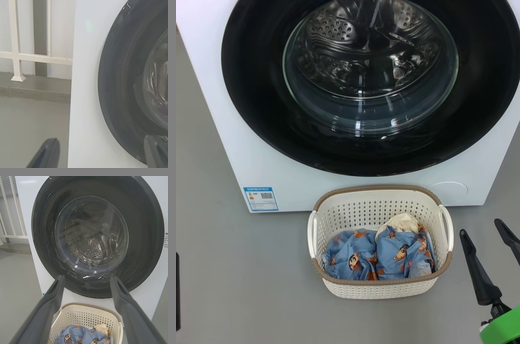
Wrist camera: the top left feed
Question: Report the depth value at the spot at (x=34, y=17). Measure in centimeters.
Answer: Approx. 119.4 cm

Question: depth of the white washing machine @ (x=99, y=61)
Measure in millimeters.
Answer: Approx. 450 mm

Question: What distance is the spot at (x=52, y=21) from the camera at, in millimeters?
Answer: Approx. 1205 mm

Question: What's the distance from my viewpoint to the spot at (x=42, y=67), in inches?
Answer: Approx. 52.5 in

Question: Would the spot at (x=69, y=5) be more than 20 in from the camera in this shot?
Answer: Yes

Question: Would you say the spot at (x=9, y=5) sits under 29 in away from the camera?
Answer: No

